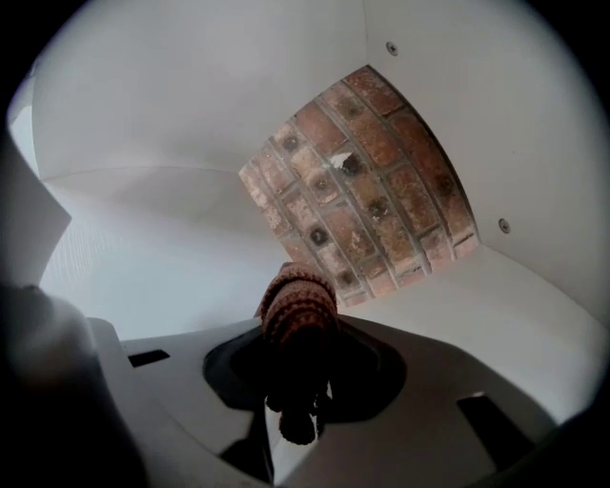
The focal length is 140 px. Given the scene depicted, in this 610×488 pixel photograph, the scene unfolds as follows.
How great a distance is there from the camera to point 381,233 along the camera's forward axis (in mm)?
230

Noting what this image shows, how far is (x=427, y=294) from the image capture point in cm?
12.1

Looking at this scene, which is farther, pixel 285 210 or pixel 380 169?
pixel 285 210

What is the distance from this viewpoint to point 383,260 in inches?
9.46

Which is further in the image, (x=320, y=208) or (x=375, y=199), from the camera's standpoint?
(x=320, y=208)

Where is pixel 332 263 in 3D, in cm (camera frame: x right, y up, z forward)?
(5.1, -4.2, 27.7)

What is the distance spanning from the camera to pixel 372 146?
0.20 m

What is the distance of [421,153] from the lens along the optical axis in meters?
0.17

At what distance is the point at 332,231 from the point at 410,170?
0.17m

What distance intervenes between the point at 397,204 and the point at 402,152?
8.5cm

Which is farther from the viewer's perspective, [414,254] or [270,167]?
[270,167]

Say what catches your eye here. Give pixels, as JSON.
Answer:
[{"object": "brown knitted cloth", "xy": [297, 296]}, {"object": "white shelf board", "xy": [163, 253]}]

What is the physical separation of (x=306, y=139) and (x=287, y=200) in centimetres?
11.9

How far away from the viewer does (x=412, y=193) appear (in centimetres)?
19.4

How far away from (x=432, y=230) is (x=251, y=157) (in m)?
0.38

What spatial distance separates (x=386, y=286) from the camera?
0.822 ft

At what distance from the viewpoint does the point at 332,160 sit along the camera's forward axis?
224mm

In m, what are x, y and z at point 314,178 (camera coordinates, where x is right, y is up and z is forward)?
(0.014, 0.113, 0.244)
